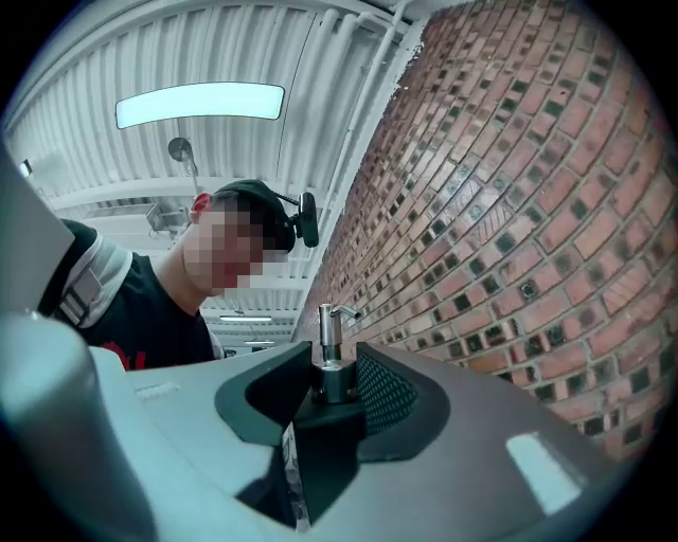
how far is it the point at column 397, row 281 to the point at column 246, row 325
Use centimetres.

465.0 cm

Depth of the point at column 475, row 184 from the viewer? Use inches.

13.7 in

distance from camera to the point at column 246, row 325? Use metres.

3.980 m

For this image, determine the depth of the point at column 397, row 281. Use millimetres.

666 mm

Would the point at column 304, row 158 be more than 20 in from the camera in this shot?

Yes

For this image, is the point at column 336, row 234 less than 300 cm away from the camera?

Yes

